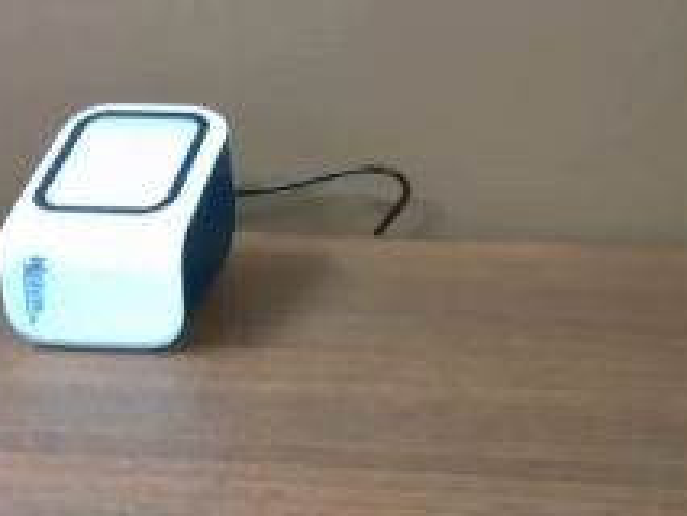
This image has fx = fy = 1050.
Prompt: Identify whichever of pixel (x=685, y=127) and pixel (x=485, y=482) lies farther from the camera.
Response: That's pixel (x=685, y=127).

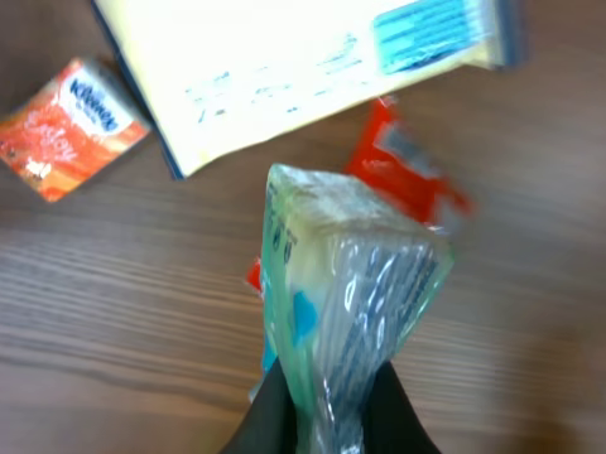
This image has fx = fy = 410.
Prompt: Identify whichever of pixel (x=251, y=167) and pixel (x=410, y=368) lies farther from the camera.
Response: That's pixel (x=410, y=368).

